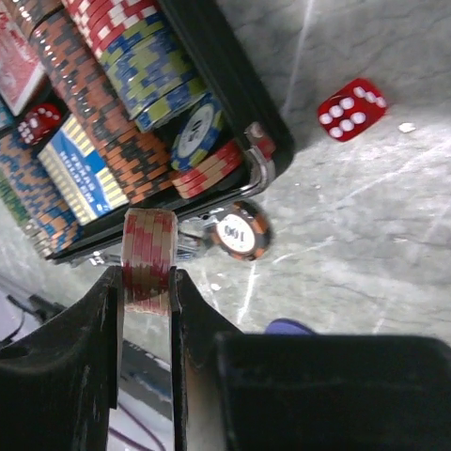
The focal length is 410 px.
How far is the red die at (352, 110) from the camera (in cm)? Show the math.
Actual size ≈ 1.7 cm
Edges: (338, 91), (366, 129)
Size in the image = √((366 - 338)² + (129 - 91)²) = 47 px
Distance from the camera = focal length · actual size / size in the image = 410 · 1.7 / 47 = 14.8 cm
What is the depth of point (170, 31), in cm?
16.8
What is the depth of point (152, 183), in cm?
20.9
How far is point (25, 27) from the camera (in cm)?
20.4
